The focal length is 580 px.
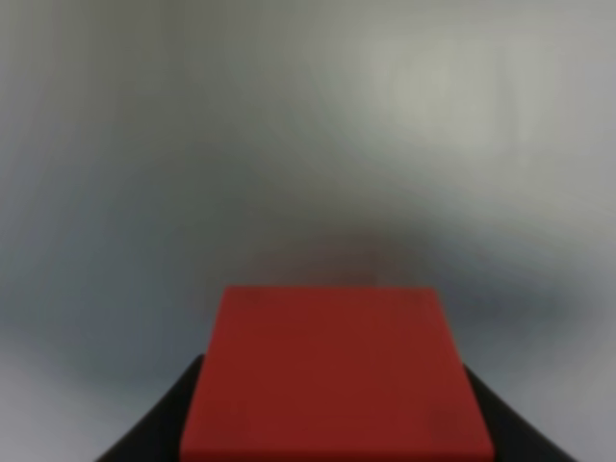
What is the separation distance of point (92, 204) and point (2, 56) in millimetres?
34

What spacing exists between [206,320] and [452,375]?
6.9cm

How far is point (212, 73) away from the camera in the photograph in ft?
0.398

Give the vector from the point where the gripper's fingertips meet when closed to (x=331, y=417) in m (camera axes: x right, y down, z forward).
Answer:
(-0.001, -0.004, -0.041)

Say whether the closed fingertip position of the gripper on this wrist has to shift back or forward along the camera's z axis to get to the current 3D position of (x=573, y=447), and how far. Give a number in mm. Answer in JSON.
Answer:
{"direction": "forward", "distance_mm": 33}

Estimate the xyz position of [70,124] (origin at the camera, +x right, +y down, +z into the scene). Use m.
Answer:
(-0.051, -0.023, 0.123)

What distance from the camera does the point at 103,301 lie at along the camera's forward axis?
0.457ft

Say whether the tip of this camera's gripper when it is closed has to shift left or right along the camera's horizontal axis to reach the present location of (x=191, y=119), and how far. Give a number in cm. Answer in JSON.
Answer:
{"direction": "left", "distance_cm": 3.0}

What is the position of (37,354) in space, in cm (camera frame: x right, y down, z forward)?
(-6.7, 2.9, 14.4)

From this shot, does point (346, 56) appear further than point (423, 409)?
Yes

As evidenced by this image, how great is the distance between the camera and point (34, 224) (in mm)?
131

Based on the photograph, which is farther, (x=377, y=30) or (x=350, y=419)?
(x=377, y=30)

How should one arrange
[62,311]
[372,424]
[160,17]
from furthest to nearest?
1. [62,311]
2. [160,17]
3. [372,424]

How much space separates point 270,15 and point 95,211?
0.188ft

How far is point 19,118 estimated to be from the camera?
0.403 feet

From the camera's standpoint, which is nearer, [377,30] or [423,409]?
[423,409]

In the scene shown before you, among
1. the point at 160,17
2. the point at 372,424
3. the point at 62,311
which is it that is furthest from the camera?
the point at 62,311

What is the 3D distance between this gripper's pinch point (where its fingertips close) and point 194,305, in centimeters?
3.9

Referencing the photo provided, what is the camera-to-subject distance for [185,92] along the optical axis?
0.123m

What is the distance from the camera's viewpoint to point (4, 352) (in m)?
0.143

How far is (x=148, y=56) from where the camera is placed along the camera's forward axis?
0.387 feet

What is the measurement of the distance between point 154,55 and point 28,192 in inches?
1.64

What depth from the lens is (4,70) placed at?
0.119m

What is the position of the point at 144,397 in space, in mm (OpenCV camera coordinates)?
(-43, 42, 150)

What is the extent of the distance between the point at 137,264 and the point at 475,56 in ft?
0.291

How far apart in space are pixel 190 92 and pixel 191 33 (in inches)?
0.47

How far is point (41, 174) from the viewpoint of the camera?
0.417 ft
